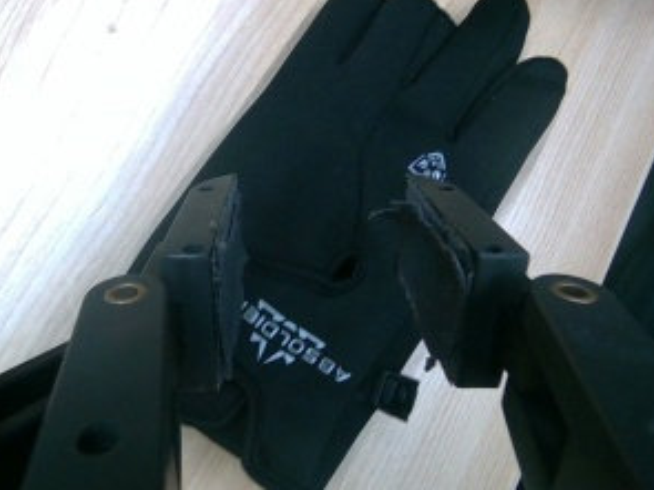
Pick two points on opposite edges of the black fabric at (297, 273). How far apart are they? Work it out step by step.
Physical size ≈ 18.6 cm
Opposite edges: (204, 431), (449, 20)
Apparent size = √((449 - 204)² + (431 - 20)²) = 478 px
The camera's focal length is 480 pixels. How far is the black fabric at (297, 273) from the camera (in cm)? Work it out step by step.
Depth = focal length × physical size / apparent size = 480 × 18.6 / 478 = 18.7 cm
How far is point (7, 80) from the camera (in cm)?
18.8
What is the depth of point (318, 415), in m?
0.15
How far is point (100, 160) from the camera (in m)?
0.19
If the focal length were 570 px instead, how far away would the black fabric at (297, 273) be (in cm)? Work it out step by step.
Depth = focal length × physical size / apparent size = 570 × 18.6 / 478 = 22.2 cm
